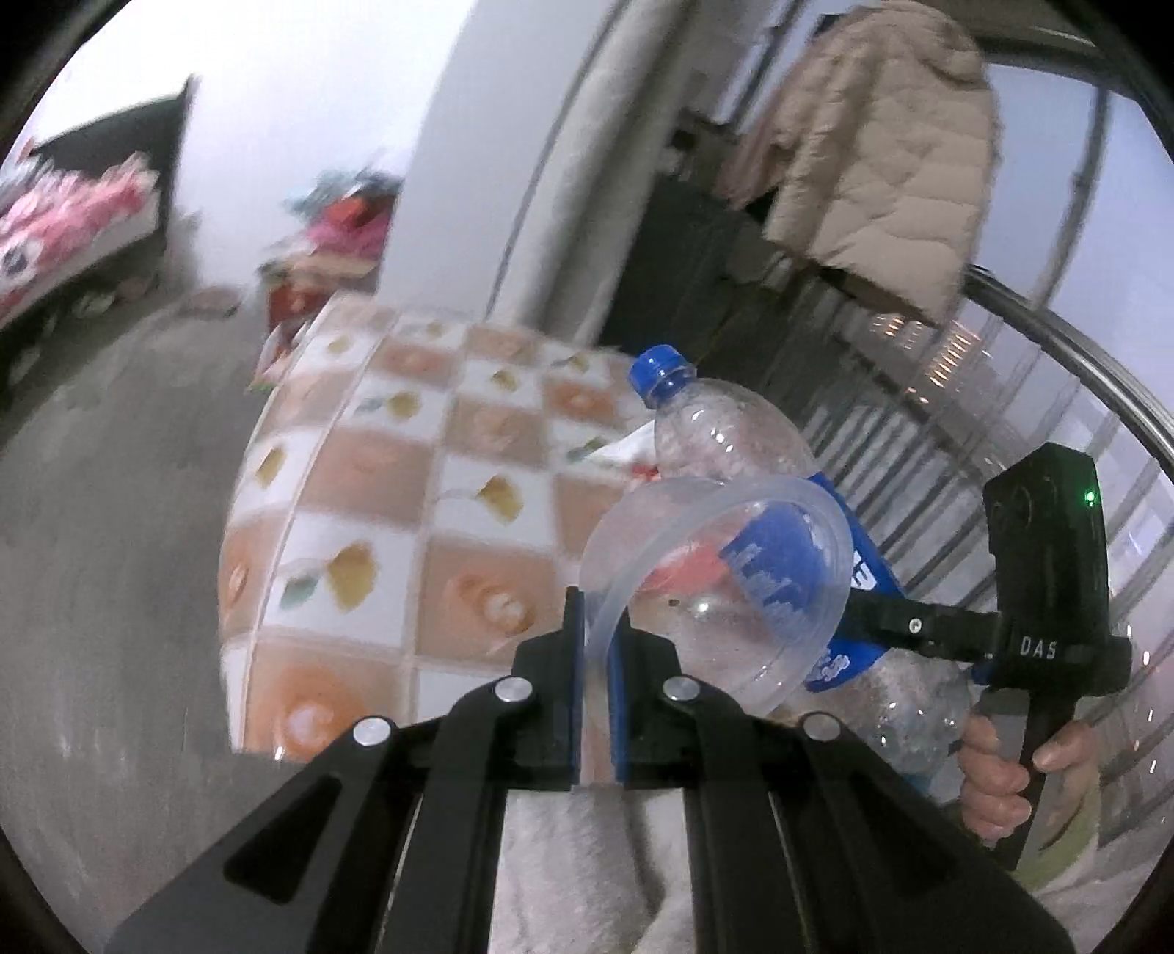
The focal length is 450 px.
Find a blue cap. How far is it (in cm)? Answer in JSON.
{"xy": [658, 362], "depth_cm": 21.9}
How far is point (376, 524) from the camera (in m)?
0.286
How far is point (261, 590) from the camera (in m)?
0.219
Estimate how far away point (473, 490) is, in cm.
34.7
